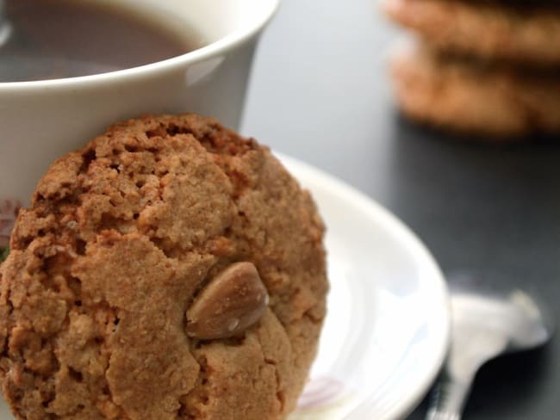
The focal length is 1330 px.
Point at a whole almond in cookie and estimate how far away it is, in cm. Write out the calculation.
Pixel: (227, 304)
Opposite edges: (190, 336), (259, 276)
Size in the image = sqrt((259 - 190)^2 + (336 - 276)^2) = 91 px
True size ≈ 1.8 cm
Depth = focal length * true size / size in the image = 1330 * 1.8 / 91 = 26.3 cm
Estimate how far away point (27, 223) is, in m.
0.253
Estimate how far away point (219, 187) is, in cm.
26.9
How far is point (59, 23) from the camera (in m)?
0.321
